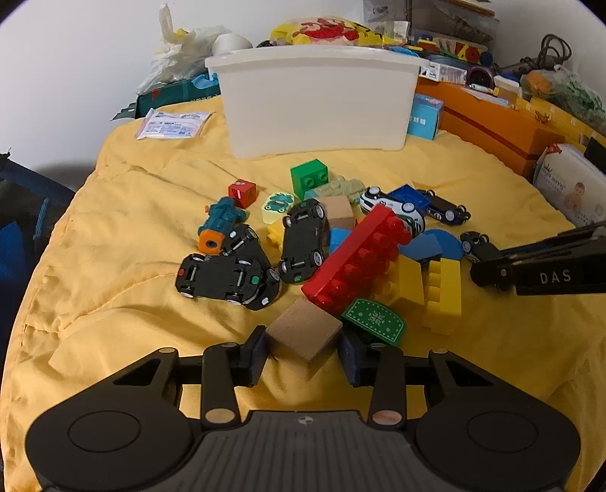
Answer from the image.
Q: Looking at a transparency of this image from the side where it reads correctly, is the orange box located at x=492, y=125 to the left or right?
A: Right.
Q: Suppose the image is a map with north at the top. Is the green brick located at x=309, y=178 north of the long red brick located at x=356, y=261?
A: Yes.
